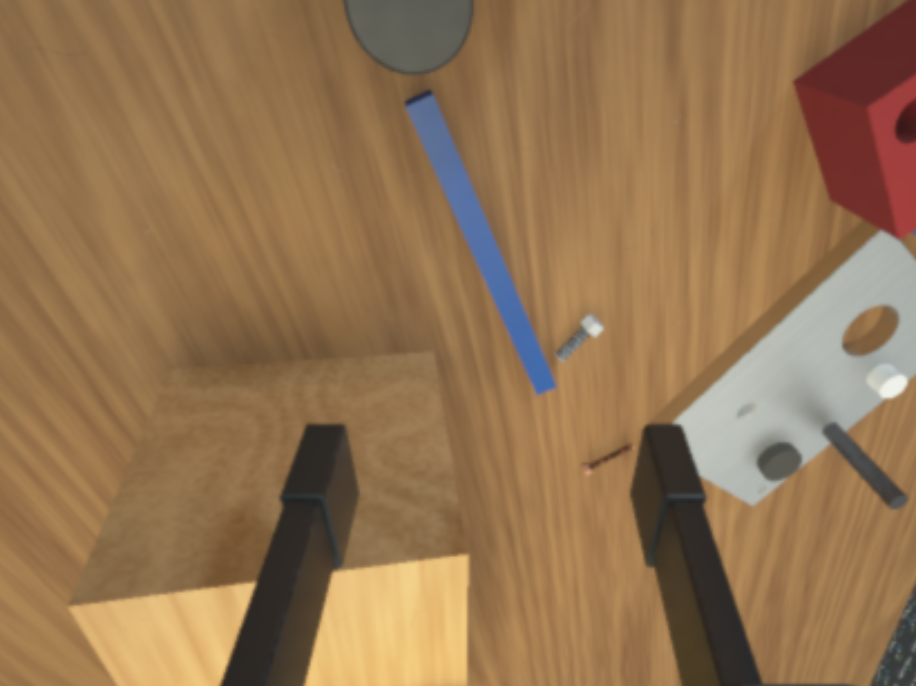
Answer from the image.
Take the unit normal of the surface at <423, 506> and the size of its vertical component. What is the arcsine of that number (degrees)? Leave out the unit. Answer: 0
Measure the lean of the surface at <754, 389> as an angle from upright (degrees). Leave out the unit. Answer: 89
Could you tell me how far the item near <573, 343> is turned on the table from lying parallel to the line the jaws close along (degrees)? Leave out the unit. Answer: 49
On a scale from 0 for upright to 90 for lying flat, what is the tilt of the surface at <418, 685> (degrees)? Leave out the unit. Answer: 90
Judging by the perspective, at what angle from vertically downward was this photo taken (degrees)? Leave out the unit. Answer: 33
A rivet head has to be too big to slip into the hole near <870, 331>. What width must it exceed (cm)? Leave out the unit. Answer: 3
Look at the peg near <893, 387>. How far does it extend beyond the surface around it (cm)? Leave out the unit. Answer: 1
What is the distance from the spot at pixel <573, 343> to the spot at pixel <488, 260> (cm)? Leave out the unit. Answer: 6
